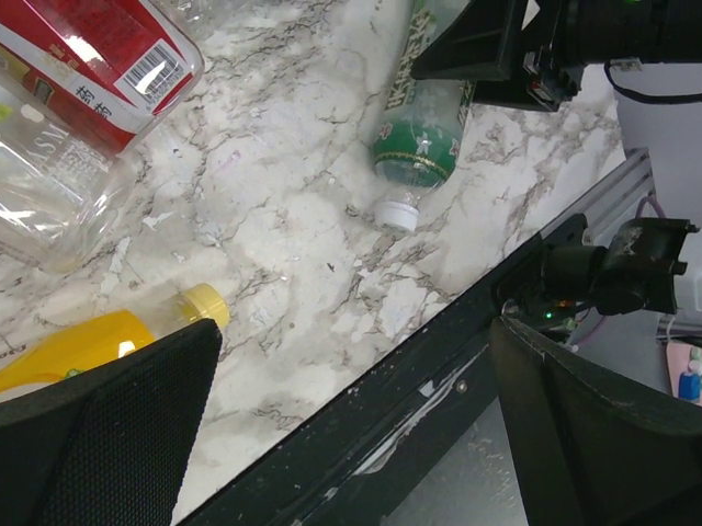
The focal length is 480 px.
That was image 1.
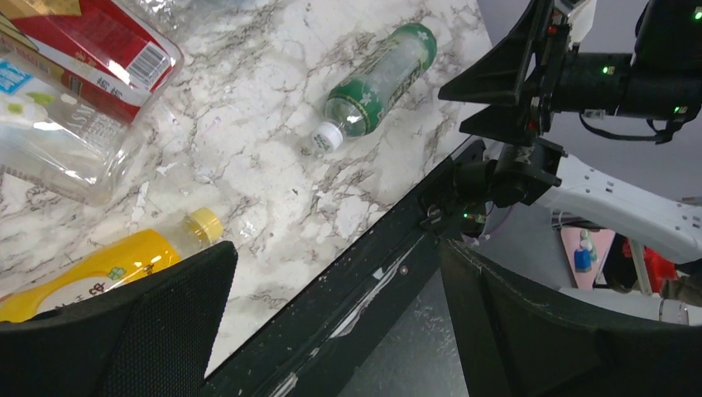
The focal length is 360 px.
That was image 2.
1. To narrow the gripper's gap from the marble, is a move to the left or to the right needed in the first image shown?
left
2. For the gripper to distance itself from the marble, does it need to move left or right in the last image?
right
